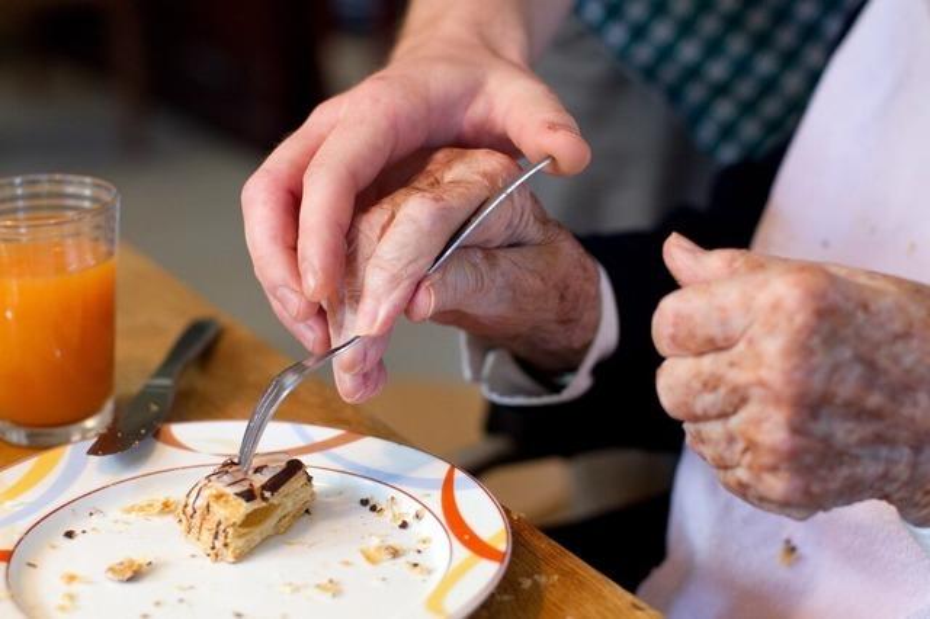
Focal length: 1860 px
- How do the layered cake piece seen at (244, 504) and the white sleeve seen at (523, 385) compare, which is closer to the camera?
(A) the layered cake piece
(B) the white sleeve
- A
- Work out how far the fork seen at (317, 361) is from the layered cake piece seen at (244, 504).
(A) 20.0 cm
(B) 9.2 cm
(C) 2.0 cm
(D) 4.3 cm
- B
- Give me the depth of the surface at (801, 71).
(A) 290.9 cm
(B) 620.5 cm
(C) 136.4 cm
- C
